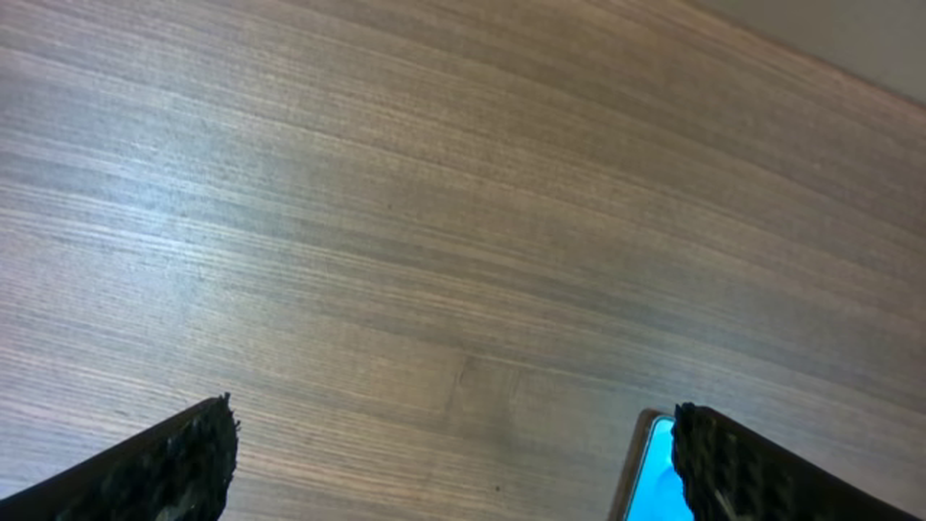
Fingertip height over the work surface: 20.1 centimeters
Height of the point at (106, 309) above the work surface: 0.0 centimeters
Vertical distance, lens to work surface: 29.6 centimeters
